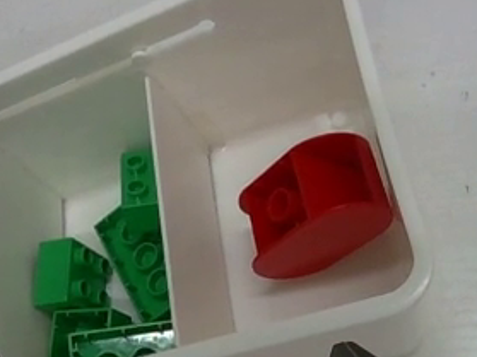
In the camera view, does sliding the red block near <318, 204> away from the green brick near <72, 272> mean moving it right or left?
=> right
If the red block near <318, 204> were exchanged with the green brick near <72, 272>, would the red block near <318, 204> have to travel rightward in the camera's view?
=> no
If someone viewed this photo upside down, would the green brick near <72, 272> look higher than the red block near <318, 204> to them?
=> yes
